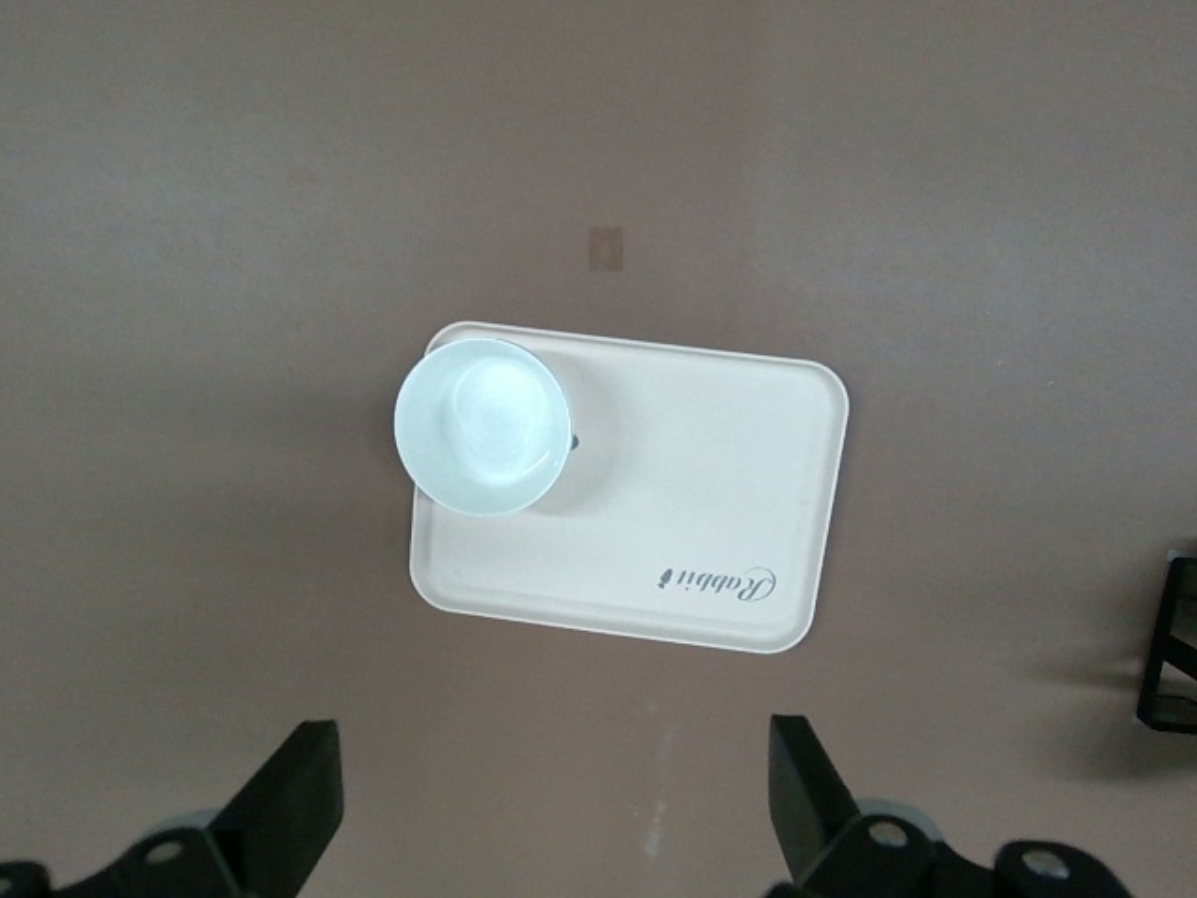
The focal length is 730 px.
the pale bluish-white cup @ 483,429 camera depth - 525 millimeters
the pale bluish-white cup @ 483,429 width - 118 millimeters
